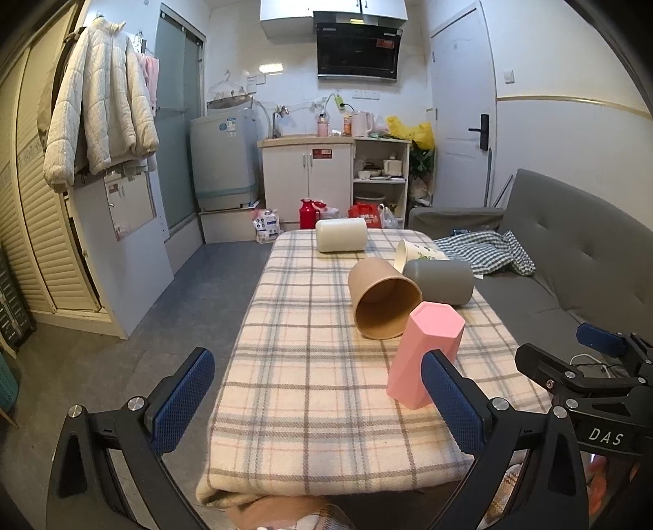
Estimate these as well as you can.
What distance is the surface at column 274, row 289 from the camera at (m)? Roughly is fine.
Answer: roughly 0.42 meters
Of the two, the surface at column 249, row 274 and the surface at column 216, row 394, which is closest to the camera?
Answer: the surface at column 216, row 394
The surface at column 215, row 322 is how far from the camera (m)? Roughly is fine.
Answer: roughly 1.13 meters
Looking at this photo, what's the depth of the surface at column 294, row 453 (m)? Roughly is fine.
Answer: roughly 0.18 meters
Give me the depth of the surface at column 237, row 138. [m] Roughly is fine.
Answer: roughly 1.59 meters
please estimate depth for the surface at column 109, row 358
[m] Roughly is fine.
Answer: roughly 0.85 meters
Next, the distance between the surface at column 109, row 358 and the surface at column 237, row 138. [m] Roughly is fine.
Answer: roughly 1.66 meters
